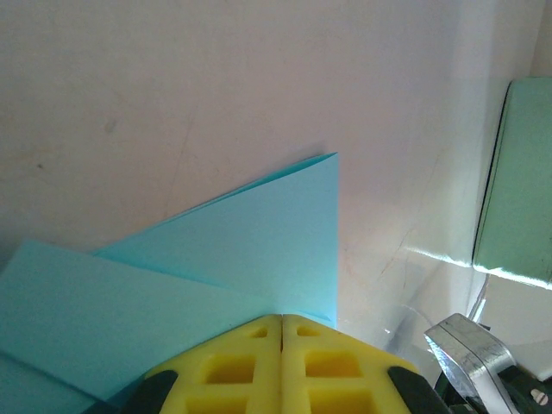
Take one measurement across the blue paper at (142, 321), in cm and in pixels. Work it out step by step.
True size ≈ 2.2 cm
Edges: (127, 386), (155, 273)
Size in pixels = √((155 - 127)² + (386 - 273)²) = 116 px
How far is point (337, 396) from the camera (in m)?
0.059
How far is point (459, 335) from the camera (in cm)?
17.3
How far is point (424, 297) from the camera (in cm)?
24.6
